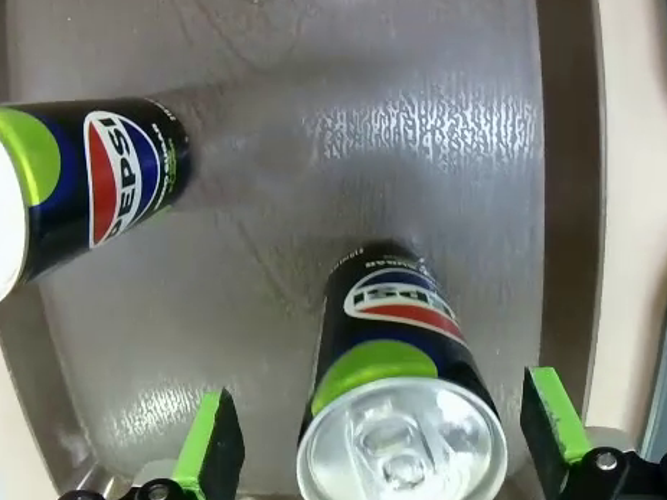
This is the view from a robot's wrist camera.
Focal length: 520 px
Is point 213,483 at less than 6.2 cm from the camera? (yes/no) -> no
Is point 540,22 at less than 35 cm from the camera? (yes/no) -> yes
Is point 333,77 at less than 13 cm from the camera? (yes/no) -> no
Is the upright Pepsi can at 395,408 at less than 5.6 cm from the camera? (yes/no) -> no
Is point 330,77 at less than 10 cm from the camera? (yes/no) -> no
